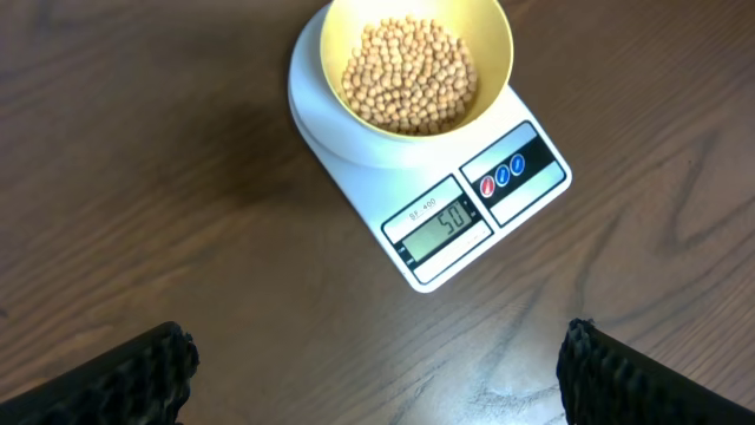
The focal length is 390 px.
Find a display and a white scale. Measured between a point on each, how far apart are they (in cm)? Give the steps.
Display: pixel (439, 222), depth ≈ 28.3 cm
White scale: pixel (518, 194), depth ≈ 28.9 cm
Gap in the image plane ≈ 6.4 cm
Depth gap = 28.9 − 28.3 = 0.6 cm
Straight-line distance = √(gap in the image plane² + depth gap²) = √(6.4² + 0.6²) = 6.4 cm
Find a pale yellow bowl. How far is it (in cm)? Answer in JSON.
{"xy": [415, 69], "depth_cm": 27.0}
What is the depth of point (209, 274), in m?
0.296
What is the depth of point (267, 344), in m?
0.289
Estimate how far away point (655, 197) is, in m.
0.308
